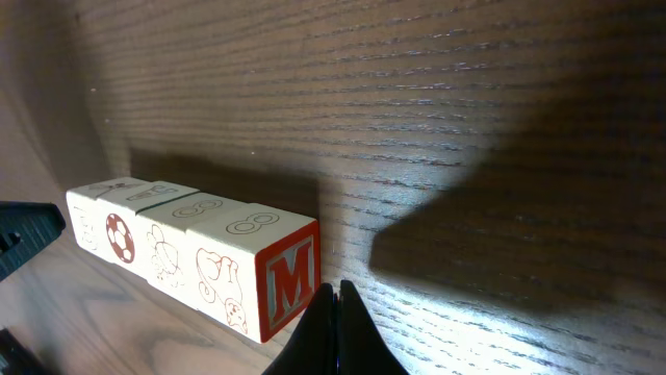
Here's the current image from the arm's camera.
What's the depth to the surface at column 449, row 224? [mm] Around 88 millimetres.
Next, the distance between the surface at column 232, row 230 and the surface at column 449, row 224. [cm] About 6.2 centimetres apart.
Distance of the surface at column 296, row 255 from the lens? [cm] About 10.4 centimetres.
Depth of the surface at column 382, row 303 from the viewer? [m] The depth is 0.106 metres.
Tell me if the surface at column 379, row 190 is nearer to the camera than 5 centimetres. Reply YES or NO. NO.
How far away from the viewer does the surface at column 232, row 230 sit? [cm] 10.2 centimetres.
